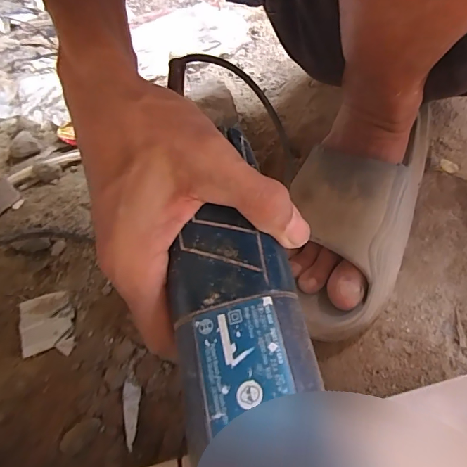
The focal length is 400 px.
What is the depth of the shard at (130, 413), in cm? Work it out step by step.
Opposite edges: (131, 375), (131, 451)
True size ≈ 6.0 cm
Size in the image = 451 − 375 = 76 px
Depth = focal length × true size ÷ size in the image = 400 × 6.0 ÷ 76 = 31.6 cm
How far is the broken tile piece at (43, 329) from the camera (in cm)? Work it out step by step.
Opposite edges: (65, 291), (65, 355)
True size ≈ 5.8 cm
Size in the image = 355 − 291 = 64 px
Depth = focal length × true size ÷ size in the image = 400 × 5.8 ÷ 64 = 36.2 cm
